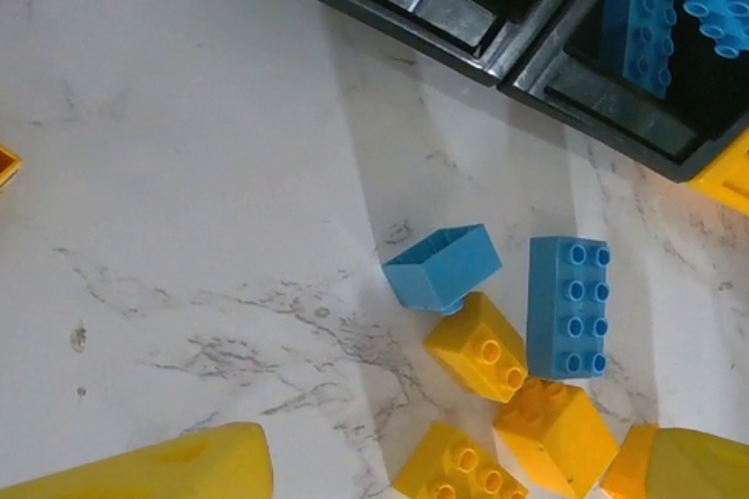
If you crop this photo a little at a time from the bottom edge, which of the blue brick located at 638,13 or the blue lego located at 567,278 gets cut off first? Answer: The blue lego
Suppose the blue lego located at 567,278 and the yellow lego located at 450,476 trade spots. Would the blue lego located at 567,278 then be the one farther left in the image? Answer: Yes
When swapping the yellow lego located at 450,476 and the blue brick located at 638,13, which object travels toward the right of the frame: the yellow lego located at 450,476 or the blue brick located at 638,13? Answer: The yellow lego
Moving sideways, through which edge could the blue brick located at 638,13 leave the frame only after the longer trip: left or right? Answer: Left
